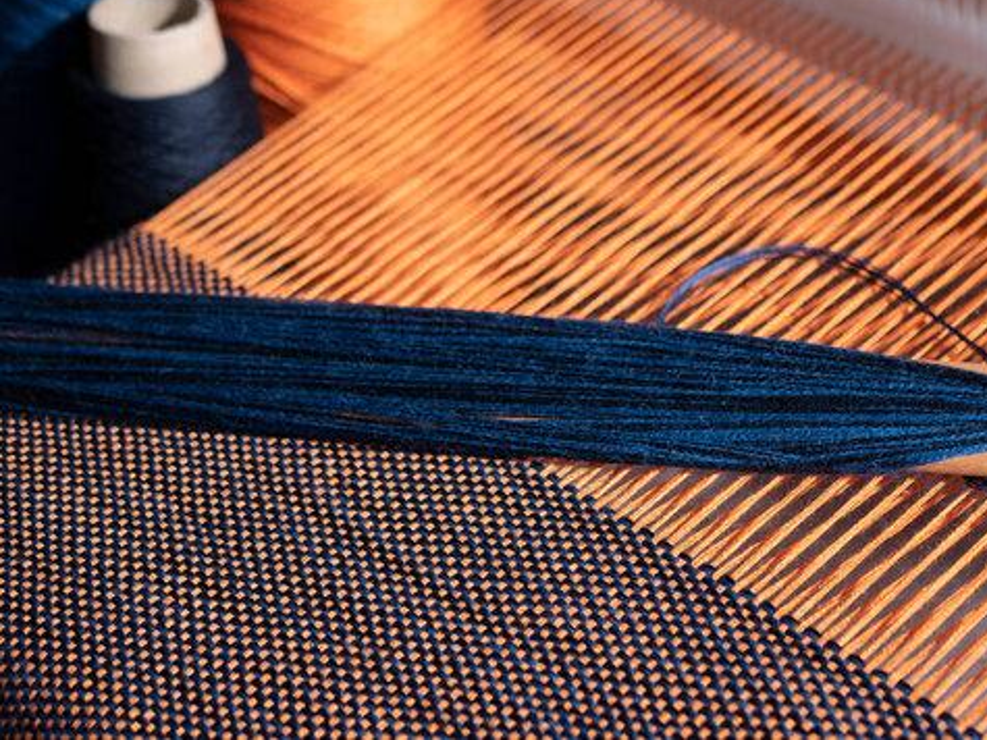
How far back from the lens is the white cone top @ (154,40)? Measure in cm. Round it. 75 cm
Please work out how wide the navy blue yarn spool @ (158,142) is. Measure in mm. 65 mm
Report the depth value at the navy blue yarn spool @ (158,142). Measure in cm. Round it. 77 cm
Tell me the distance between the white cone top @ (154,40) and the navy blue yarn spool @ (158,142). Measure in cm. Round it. 4 cm
